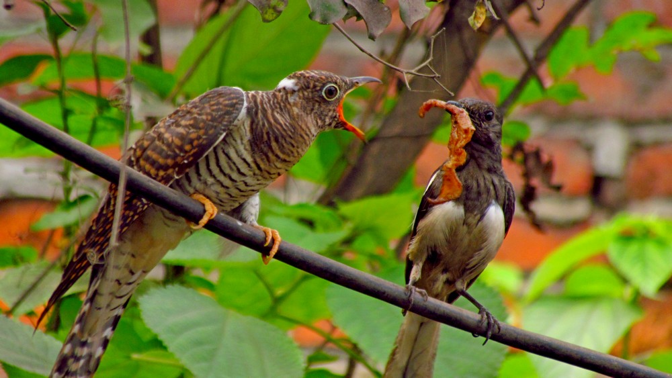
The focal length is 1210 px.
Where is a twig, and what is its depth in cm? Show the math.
Position in the image: (400, 70)
Edges: (332, 24), (453, 94)
Span in pixels = √((453 − 332)² + (94 − 24)²) = 140 px
Actual span ≈ 8.0 cm
Distance = focal length × actual span ÷ span in pixels = 1210 × 8.0 ÷ 140 = 69.1 cm
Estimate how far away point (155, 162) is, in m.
0.807
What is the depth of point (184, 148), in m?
0.799
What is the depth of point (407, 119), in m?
0.965
